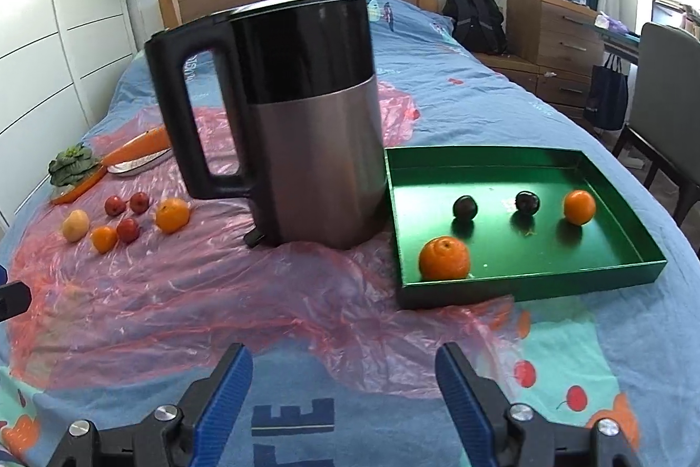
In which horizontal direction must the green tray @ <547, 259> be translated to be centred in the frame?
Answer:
left
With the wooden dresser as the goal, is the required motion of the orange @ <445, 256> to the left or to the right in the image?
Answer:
right
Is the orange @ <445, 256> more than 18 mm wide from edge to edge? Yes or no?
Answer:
yes
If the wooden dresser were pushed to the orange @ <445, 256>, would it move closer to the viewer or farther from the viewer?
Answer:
closer
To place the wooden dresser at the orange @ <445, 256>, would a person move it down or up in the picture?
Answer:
down
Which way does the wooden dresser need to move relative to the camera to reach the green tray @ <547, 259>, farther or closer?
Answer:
closer
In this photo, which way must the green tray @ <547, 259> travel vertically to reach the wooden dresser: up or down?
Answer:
up
